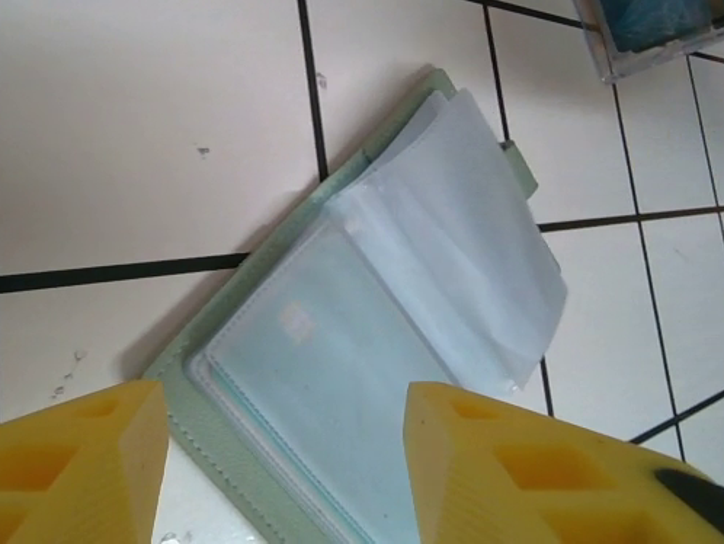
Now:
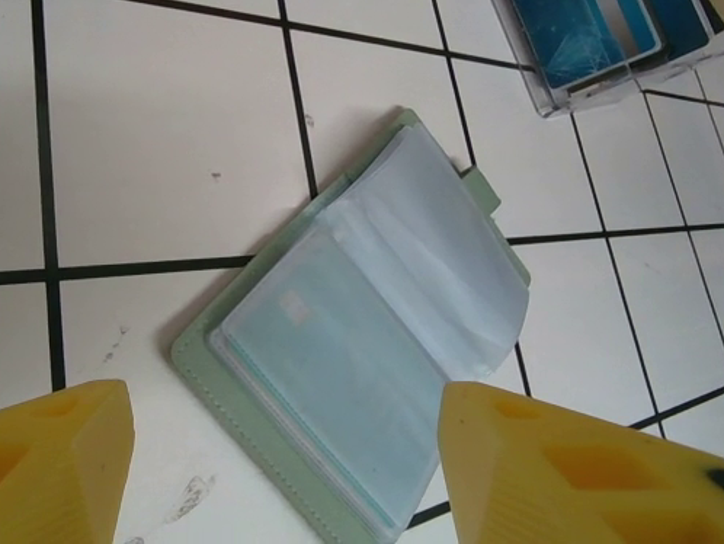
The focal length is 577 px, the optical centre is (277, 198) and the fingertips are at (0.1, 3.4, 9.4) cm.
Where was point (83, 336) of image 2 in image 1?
[25, 366]
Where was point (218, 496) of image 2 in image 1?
out of view
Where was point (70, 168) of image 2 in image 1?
[9, 140]
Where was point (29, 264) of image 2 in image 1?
out of view
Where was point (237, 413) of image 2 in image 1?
[222, 457]
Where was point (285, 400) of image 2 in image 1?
[281, 439]
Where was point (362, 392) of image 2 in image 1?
[373, 423]
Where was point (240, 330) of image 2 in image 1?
[228, 355]
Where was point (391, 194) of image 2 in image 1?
[417, 176]
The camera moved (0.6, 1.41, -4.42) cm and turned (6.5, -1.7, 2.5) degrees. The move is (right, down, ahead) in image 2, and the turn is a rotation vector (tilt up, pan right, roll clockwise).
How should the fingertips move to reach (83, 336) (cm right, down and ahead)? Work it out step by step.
In image 1: (25, 366)
Lens distortion: small
Without the rotation = (25, 366) rotated by (-6.5, 1.7, -2.5) degrees = (44, 448)
Parallax in y = 448 - 336 = 112 px
Pixels from centre = 448 - 198 = 250 px
Depth = (focal length × move down - pixels from centre × move ahead) / parallax = (577 × 1.41 - 250 × (-4.42)) / 112 = (813.57 - (-1105)) / 112 = 1918.57 / 112 = 17.1 cm
Right of the camera = (x - centre x) × depth / focal length = (83 - 277) × 17.1 / 577 = -5.7 cm
Down from the camera = (y - centre y) × depth / focal length = (336 - 198) × 17.1 / 577 = 4.1 cm
From the fingertips = (right, down, depth) - fingertips = (-5.7, 4.1, 17.1) - (0.1, 3.4, 9.4) = (-5.8, 0.7, 7.7) cm
Would the fingertips close on that exact spot? no
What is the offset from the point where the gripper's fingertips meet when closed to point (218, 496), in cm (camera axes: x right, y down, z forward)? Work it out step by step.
In image 1: out of view, so can't triangulate
Estimated depth ≈ 17.6 cm
Right of the camera = (x - centre x) × depth / focal length = (218 - 277) × 17.6 / 577 = -1.8 cm
Down from the camera = (y - centre y) × depth / focal length = (496 - 198) × 17.6 / 577 = 9.1 cm
From the fingertips = (right, down, depth) - fingertips = (-1.8, 9.1, 17.6) - (0.1, 3.4, 9.4) = (-1.9, 5.7, 8.2) cm
Would the fingertips close on that exact spot? no
